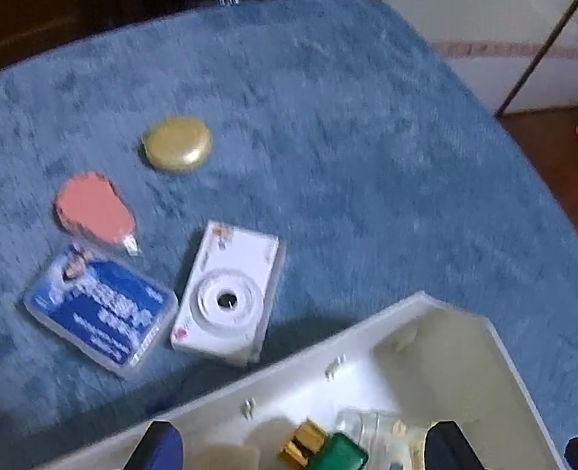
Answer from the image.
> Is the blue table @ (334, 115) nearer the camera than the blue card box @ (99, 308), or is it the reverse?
the blue card box
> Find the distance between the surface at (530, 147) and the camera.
148.8 cm
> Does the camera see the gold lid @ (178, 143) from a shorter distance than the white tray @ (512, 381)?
no
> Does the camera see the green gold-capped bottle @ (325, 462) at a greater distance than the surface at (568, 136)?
no
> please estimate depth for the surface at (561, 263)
36.7 cm
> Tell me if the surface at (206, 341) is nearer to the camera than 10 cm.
no
